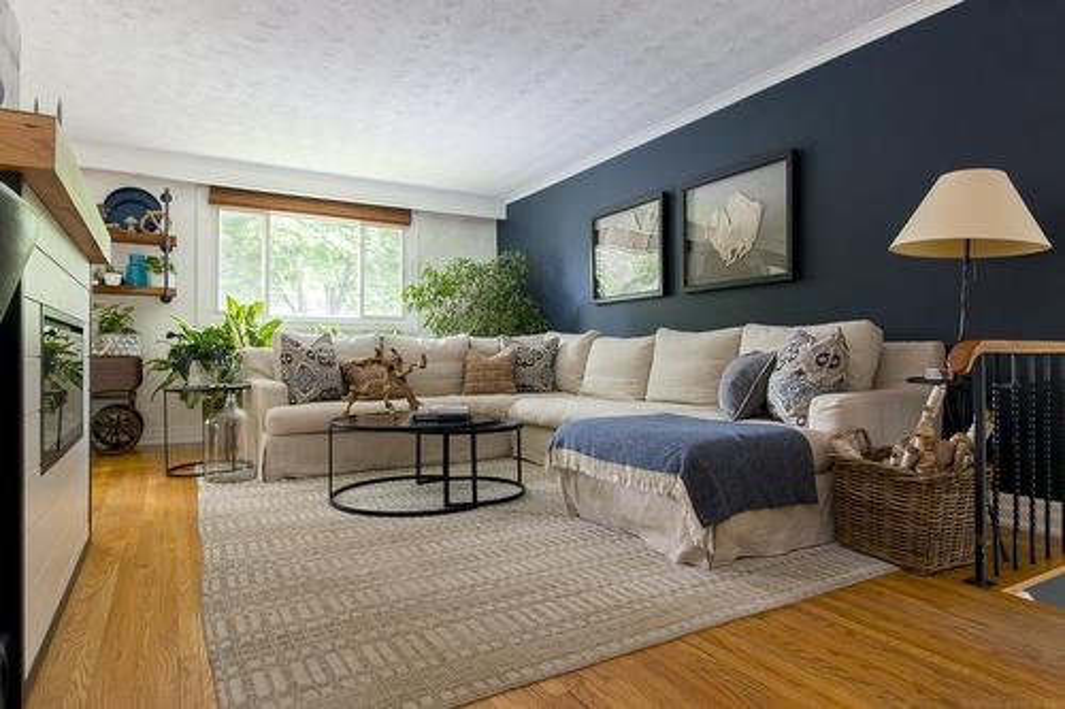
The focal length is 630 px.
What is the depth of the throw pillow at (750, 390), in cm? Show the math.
Edges: (746, 352), (746, 418)
True span ≈ 30.7 cm
Span in pixels = 418 − 352 = 66 px
Depth = focal length × true span / span in pixels = 630 × 30.7 / 66 = 293.0 cm
